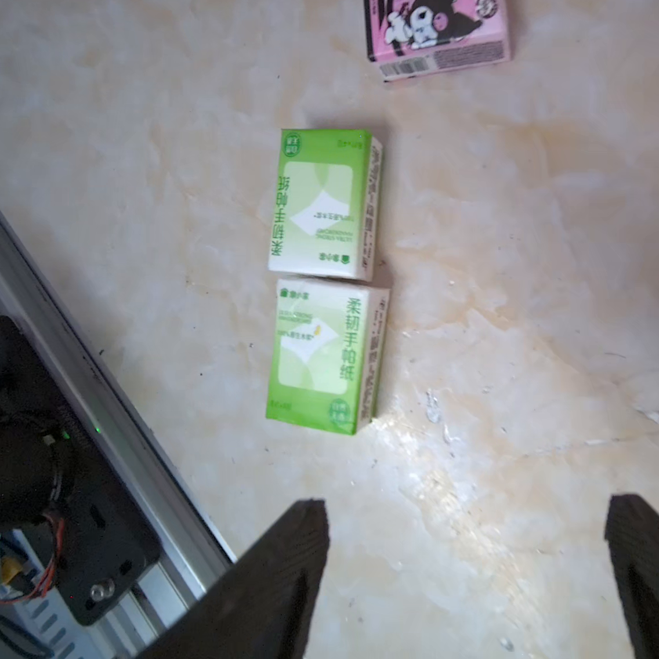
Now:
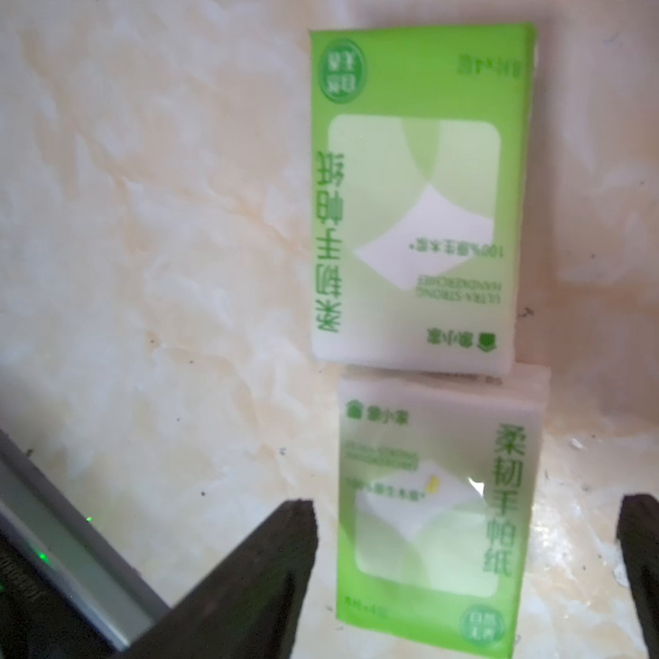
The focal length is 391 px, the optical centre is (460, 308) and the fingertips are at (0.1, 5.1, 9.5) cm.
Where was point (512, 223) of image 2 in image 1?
[357, 207]
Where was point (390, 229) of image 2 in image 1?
[306, 208]
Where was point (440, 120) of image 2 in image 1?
[329, 164]
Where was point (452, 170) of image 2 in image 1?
[333, 184]
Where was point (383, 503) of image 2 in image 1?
[294, 342]
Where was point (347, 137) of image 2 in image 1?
[291, 170]
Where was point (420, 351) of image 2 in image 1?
[316, 264]
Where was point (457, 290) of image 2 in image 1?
[333, 235]
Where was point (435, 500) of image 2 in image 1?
[318, 339]
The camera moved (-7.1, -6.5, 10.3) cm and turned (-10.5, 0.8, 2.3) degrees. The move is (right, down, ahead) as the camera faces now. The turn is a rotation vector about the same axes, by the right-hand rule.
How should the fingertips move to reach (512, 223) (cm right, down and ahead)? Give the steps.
Same point in image 1: (357, 207)
Lens distortion: small
Without the rotation = (357, 207) rotated by (10.5, -0.8, -2.3) degrees = (338, 130)
Shift in x = 338 - 512 = -174 px
Pixels from centre = 338 - 460 = -122 px
Depth = (focal length * move right - pixels from centre * move ahead) / shift = (391 * (-7.1) - (-122) * 10.3) / (-174) = (-2776.1 - (-1256.6)) / (-174) = -1519.5 / (-174) = 8.7 cm
Right of the camera = (x - centre x) * depth / focal length = (512 - 460) * 8.7 / 391 = 1.2 cm
Down from the camera = (y - centre y) * depth / focal length = (223 - 308) * 8.7 / 391 = -1.9 cm
Offset = (right, down, depth) - fingertips = (1.2, -1.9, 8.7) - (0.1, 5.1, 9.5) = (1.1, -7.0, -0.8) cm
Would closing now pinch that exact spot? no
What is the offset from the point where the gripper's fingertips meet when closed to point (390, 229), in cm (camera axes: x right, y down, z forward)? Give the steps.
Same point in image 1: (306, 208)
Lens distortion: small
Without the rotation = (306, 208) rotated by (10.5, -0.8, -2.3) degrees = (283, 133)
Shift in x = 283 - 390 = -107 px
Pixels from centre = 283 - 460 = -177 px
Depth = (focal length * move right - pixels from centre * move ahead) / shift = (391 * (-7.1) - (-177) * 10.3) / (-107) = (-2776.1 - (-1823.1)) / (-107) = -953 / (-107) = 8.9 cm
Right of the camera = (x - centre x) * depth / focal length = (390 - 460) * 8.9 / 391 = -1.6 cm
Down from the camera = (y - centre y) * depth / focal length = (229 - 308) * 8.9 / 391 = -1.8 cm
Offset = (right, down, depth) - fingertips = (-1.6, -1.8, 8.9) - (0.1, 5.1, 9.5) = (-1.7, -6.9, -0.6) cm
Would closing now pinch that exact spot? no
